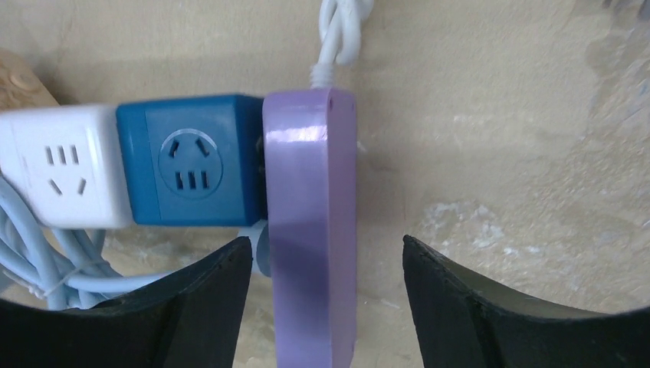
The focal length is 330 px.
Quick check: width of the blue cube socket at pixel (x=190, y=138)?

About 0.063 m, judging by the image.

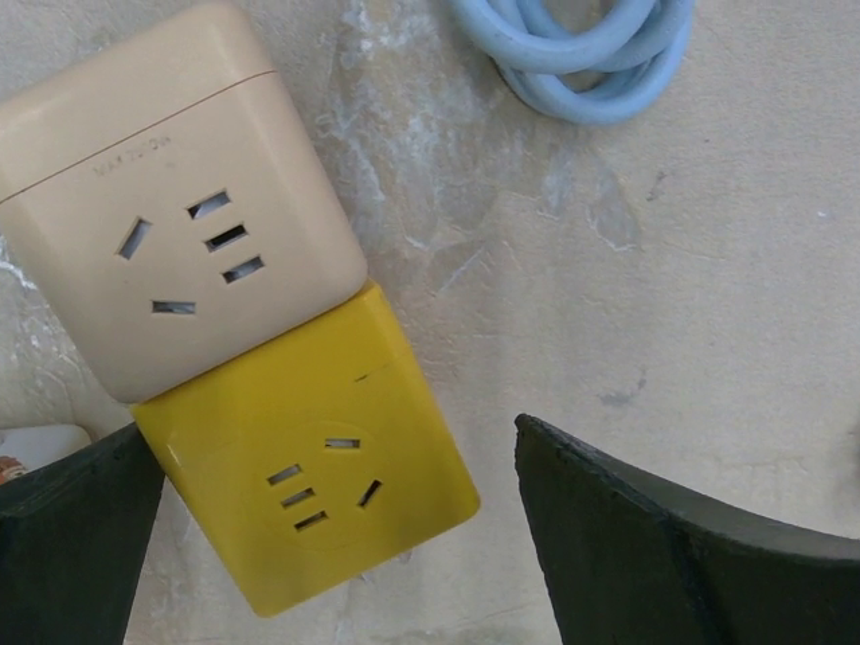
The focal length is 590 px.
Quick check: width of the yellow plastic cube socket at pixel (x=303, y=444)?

About 0.055 m, judging by the image.

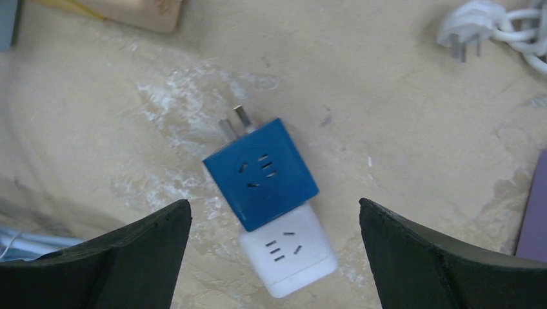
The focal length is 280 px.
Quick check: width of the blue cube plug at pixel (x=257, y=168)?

About 0.057 m, judging by the image.

